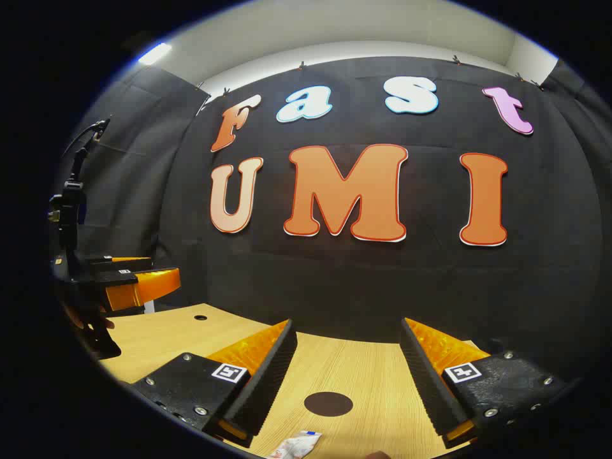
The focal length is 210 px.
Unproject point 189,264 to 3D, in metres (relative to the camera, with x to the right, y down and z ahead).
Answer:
(-0.556, 0.174, 0.837)

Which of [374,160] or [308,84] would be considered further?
[308,84]

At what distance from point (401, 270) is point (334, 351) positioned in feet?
1.11

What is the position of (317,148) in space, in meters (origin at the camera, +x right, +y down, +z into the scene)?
(0.027, -0.306, 0.633)

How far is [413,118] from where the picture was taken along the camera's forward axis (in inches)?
20.12

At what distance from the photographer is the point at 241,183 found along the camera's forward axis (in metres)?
0.77

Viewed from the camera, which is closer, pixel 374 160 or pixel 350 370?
pixel 350 370

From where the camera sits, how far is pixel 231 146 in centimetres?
84.1

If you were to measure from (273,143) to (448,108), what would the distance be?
2.201 ft

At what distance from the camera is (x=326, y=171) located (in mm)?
608

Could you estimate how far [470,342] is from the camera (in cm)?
38.3

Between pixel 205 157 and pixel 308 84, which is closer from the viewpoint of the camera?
pixel 308 84

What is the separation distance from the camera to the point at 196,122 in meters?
0.97

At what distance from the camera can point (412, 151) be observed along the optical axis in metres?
0.50

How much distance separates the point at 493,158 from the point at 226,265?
1.04m

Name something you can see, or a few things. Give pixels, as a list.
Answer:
- coaster (328, 403)

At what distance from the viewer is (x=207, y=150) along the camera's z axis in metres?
0.90

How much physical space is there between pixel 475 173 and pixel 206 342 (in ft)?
3.19
